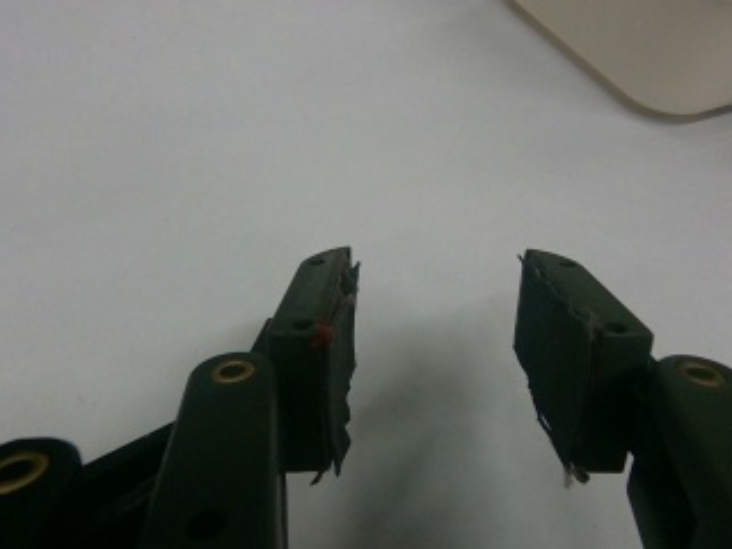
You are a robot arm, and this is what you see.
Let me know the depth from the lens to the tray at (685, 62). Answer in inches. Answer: 6.9 inches
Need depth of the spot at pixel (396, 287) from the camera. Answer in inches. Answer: 5.6 inches
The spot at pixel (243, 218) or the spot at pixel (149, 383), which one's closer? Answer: The spot at pixel (149, 383)
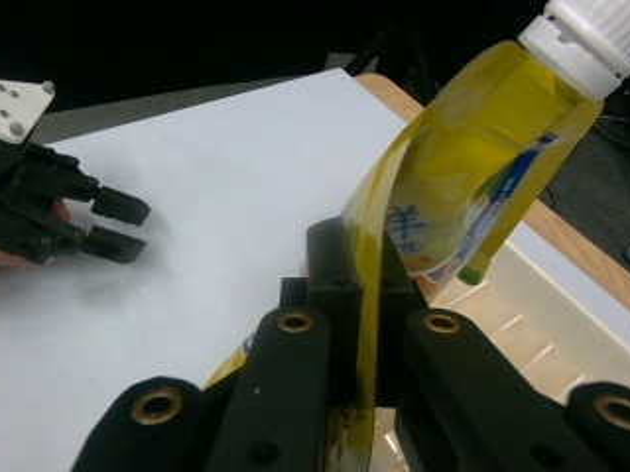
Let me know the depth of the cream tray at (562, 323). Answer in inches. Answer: 10.2 inches
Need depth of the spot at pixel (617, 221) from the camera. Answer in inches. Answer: 58.5 inches
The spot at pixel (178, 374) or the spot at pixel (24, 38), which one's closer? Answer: The spot at pixel (178, 374)
